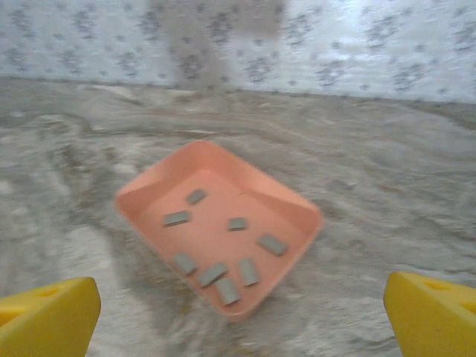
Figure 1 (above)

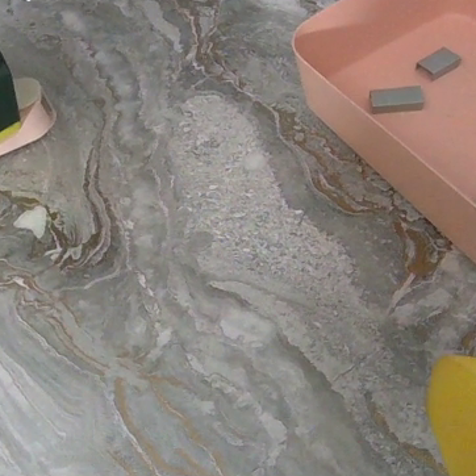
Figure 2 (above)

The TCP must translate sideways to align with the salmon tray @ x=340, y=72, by 0.099 m right.
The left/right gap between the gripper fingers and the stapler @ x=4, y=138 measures 0.091 m left.
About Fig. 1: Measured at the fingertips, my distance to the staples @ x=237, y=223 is 0.219 m.
